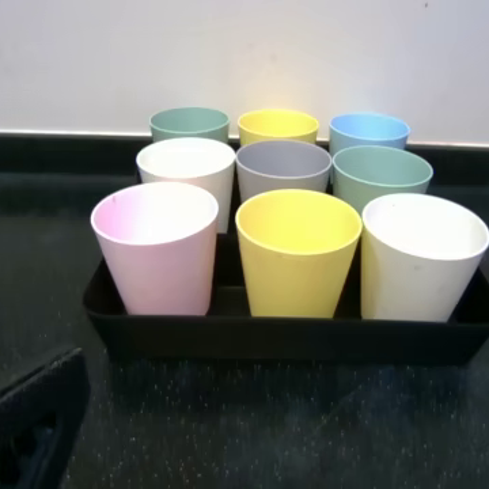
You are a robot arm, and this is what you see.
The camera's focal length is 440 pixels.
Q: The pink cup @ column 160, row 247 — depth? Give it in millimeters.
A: 245mm
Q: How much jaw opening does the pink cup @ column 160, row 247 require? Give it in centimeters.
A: 6.6cm
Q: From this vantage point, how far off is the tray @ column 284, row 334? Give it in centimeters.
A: 26.5cm
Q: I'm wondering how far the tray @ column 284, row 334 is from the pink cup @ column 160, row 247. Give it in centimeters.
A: 8.9cm
